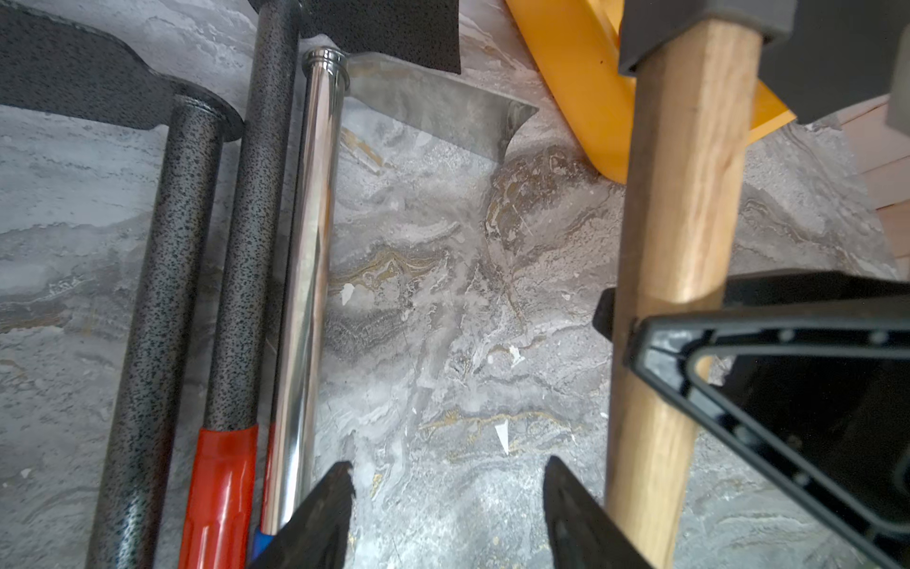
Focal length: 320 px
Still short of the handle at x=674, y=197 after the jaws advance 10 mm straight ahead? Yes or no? yes
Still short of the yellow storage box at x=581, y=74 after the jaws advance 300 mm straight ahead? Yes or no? no
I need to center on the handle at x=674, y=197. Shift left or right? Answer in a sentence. With the gripper as reference, the handle at x=674, y=197 sits to the right.
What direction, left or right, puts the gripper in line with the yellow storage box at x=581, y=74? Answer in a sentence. The lateral correction needed for the yellow storage box at x=581, y=74 is to the right.
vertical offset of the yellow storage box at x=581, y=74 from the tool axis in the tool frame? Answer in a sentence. In the end effector's frame, the vertical correction needed to align with the yellow storage box at x=581, y=74 is 113 mm up.
